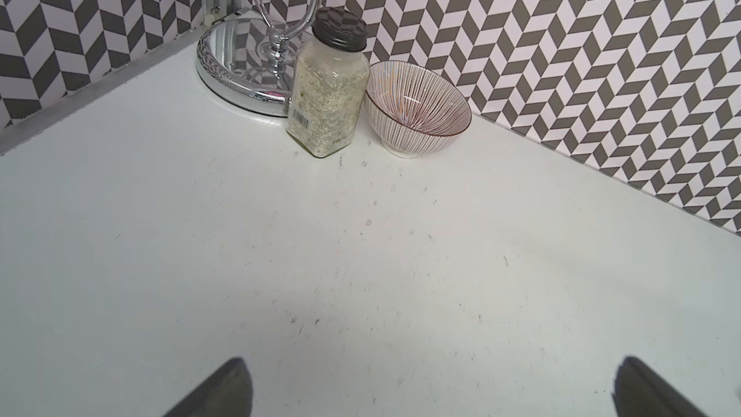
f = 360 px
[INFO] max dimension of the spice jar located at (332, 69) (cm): 12
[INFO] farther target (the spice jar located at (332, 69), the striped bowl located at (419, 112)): striped bowl
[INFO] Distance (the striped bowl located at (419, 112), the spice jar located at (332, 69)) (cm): 14
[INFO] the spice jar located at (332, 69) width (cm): 6
